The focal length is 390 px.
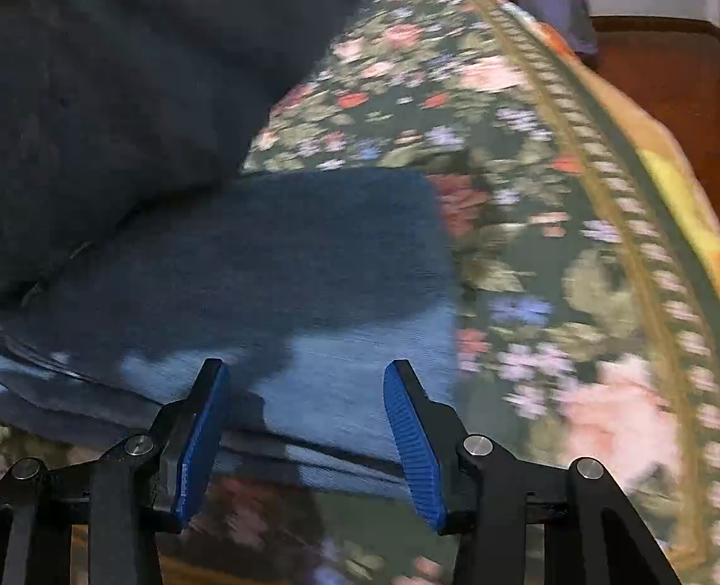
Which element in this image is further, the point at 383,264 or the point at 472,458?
the point at 383,264

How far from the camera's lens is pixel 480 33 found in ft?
1.067

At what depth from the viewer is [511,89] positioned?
27.3 cm

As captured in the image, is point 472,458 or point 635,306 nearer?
point 472,458

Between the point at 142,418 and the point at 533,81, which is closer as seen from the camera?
the point at 142,418

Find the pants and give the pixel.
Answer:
[110, 64]

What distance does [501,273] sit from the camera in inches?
7.53

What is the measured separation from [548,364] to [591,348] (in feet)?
0.077

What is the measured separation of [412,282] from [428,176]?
0.373ft

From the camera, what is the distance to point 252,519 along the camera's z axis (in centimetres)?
11.4

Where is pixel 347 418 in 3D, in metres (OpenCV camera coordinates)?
(-0.003, 0.043, 0.127)

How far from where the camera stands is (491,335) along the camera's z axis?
0.171m

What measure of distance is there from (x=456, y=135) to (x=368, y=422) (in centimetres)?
22.1

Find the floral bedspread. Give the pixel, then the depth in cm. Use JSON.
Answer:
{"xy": [568, 209], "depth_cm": 20.2}

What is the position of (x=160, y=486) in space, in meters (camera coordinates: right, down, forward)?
(-0.038, 0.039, 0.063)

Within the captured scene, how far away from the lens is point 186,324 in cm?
14.6

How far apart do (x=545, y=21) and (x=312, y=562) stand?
161.2 cm

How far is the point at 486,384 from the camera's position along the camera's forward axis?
158 mm

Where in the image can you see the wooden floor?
(696,64)

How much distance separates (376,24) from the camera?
1.365 ft
